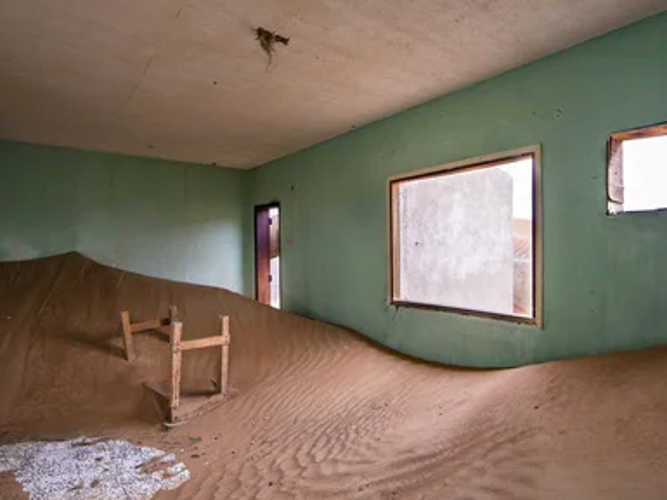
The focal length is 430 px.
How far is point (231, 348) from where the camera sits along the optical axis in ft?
18.9

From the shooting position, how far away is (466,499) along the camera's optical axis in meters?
2.17

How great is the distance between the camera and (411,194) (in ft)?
22.6

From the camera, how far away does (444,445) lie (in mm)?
2854

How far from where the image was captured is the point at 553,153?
3.73 metres

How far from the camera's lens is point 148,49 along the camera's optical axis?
3717 millimetres

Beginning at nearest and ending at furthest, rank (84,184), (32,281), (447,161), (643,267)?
(643,267), (447,161), (32,281), (84,184)

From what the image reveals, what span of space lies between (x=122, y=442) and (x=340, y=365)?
235 cm

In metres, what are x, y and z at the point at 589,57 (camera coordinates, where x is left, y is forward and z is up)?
(-2.11, 3.46, 1.57)

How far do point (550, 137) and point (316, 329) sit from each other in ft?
12.8

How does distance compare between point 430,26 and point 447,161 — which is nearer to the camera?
point 430,26

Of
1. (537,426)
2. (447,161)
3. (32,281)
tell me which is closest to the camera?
(537,426)

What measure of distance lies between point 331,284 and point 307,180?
6.13 ft

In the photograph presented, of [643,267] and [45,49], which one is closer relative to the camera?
[643,267]

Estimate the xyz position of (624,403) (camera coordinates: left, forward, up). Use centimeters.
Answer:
(-173, 244, -91)

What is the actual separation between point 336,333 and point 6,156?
5.91 metres

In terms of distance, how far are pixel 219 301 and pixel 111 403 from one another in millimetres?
2359

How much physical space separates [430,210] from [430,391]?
505 centimetres

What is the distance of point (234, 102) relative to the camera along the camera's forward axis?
510 cm

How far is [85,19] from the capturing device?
128 inches

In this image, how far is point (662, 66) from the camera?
9.96 feet

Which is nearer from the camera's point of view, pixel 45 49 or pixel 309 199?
pixel 45 49

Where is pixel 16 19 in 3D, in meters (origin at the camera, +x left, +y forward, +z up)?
(2.26, 3.26, 1.65)
